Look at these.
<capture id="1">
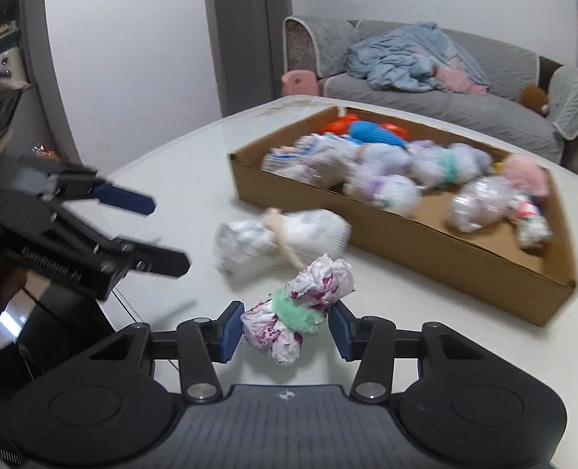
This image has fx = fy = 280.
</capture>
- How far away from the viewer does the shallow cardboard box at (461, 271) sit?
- Estimated at 17.6 cm.
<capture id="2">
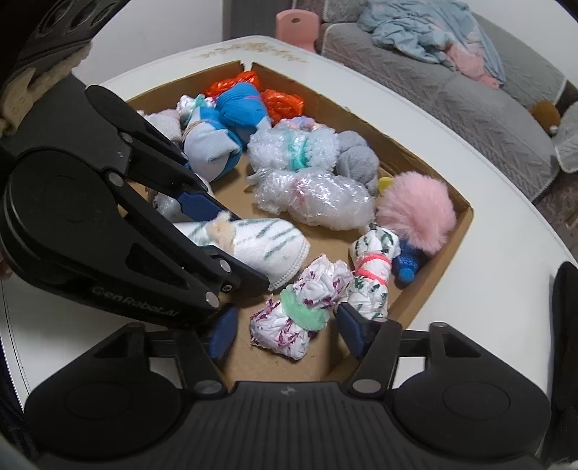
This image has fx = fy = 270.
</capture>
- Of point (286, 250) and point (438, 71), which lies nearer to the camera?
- Should be point (286, 250).
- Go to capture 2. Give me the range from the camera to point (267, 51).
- Around 43.5 cm.
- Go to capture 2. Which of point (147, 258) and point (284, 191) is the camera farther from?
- I think point (284, 191).
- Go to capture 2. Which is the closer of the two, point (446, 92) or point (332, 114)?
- Point (332, 114) is nearer.
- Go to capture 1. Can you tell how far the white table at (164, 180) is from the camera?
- Roughly 36.8 cm from the viewpoint.
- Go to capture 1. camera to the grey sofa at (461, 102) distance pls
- Close to 98.3 cm.
